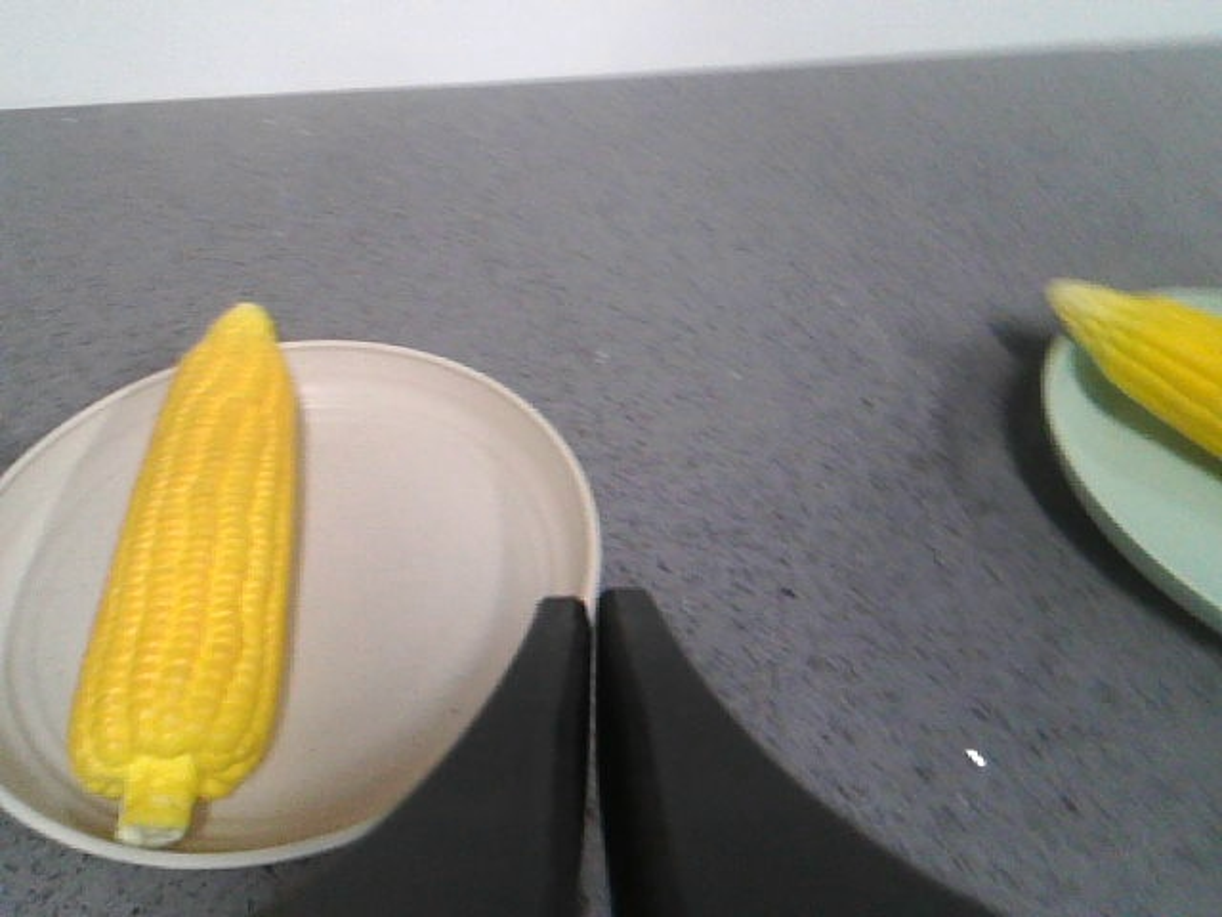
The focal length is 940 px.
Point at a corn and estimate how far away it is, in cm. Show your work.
Position in the image: (184, 658)
Edge pixels: (113, 556), (286, 595)
Apparent span = sqrt((286 - 113)^2 + (595 - 556)^2) = 177 px
Real span ≈ 4.7 cm
Distance from the camera = focal length * real span / apparent span = 940 * 4.7 / 177 = 25.0 cm
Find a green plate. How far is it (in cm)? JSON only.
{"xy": [1148, 486], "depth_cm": 34.6}
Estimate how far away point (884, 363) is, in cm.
40.9
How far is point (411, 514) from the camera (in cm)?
32.5
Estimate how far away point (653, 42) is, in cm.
60.3
